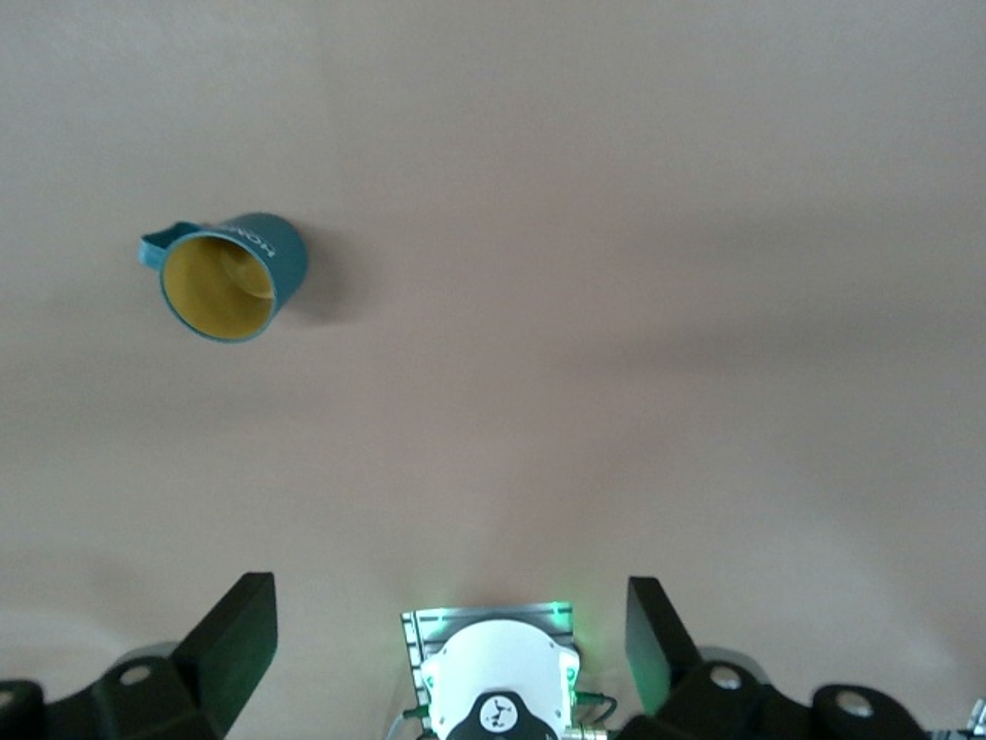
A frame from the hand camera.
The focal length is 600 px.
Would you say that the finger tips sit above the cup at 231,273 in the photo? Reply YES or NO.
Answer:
NO
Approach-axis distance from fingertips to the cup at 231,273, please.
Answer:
14.2 inches
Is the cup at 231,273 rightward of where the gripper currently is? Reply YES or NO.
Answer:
NO
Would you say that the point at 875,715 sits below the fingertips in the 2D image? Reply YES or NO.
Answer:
YES
